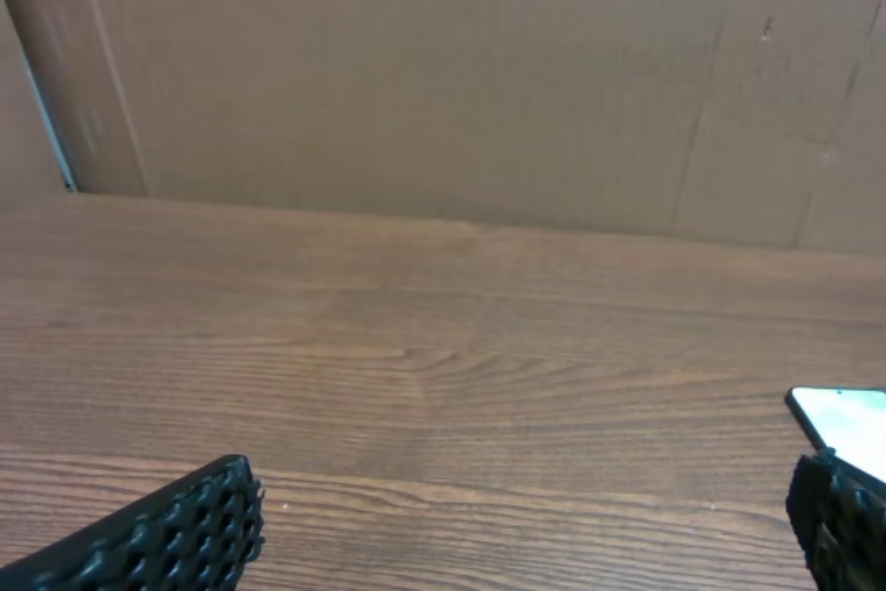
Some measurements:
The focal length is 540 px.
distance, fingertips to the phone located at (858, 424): 13.6 inches
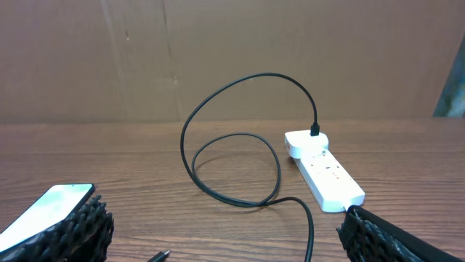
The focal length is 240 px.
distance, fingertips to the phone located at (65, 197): 15.2 inches
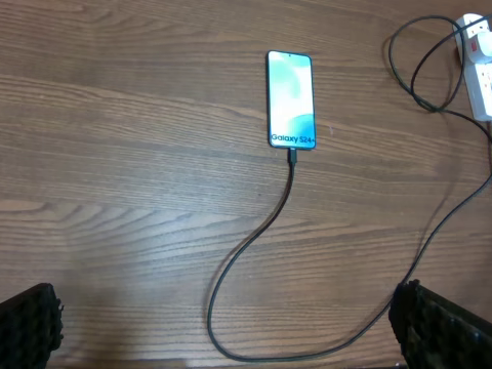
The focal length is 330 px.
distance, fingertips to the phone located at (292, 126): 17.4 inches
